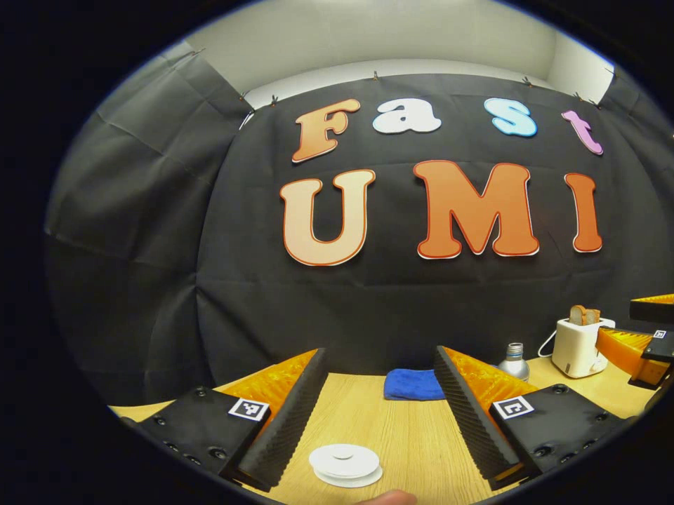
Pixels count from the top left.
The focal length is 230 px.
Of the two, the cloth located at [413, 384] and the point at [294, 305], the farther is the point at [294, 305].
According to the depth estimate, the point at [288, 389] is 9.1 cm from the camera.
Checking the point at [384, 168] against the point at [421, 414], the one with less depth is the point at [421, 414].
